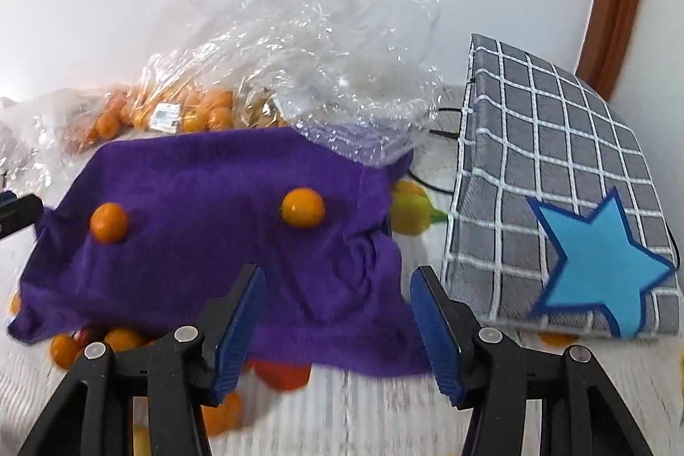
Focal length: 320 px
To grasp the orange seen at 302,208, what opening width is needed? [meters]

0.034 m.

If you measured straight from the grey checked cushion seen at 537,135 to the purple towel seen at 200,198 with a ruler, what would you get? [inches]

13.4 in.

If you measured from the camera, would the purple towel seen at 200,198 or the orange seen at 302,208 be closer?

The orange.

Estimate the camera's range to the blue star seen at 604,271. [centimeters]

18.5 cm.

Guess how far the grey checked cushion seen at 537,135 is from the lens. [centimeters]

27.6 cm.

